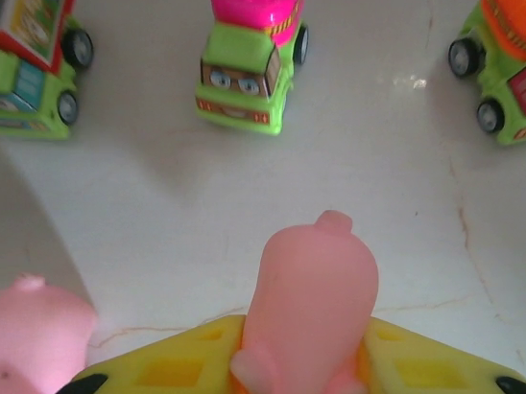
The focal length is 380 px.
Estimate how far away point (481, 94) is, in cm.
12.7
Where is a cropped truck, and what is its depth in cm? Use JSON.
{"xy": [41, 46], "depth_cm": 11.4}
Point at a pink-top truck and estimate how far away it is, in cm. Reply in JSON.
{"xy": [258, 36], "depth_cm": 10.6}
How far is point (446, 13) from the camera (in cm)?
14.0
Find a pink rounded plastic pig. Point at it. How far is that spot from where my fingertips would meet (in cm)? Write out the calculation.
Where the fingertips would meet: at (302, 337), depth ≈ 9.4 cm
Pink rounded plastic pig: at (310, 312), depth ≈ 7.8 cm
Forward = object depth - fingertip depth = 7.8 - 9.4 = -1.6 cm
Right of the fingertips ≈ 0.2 cm
Down from the fingertips ≈ -1.1 cm
Total distance = √(forward² + right² + down²) = √((-1.6)² + 0.2² + (-1.1)²) = 2.0 cm
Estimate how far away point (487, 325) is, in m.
0.119
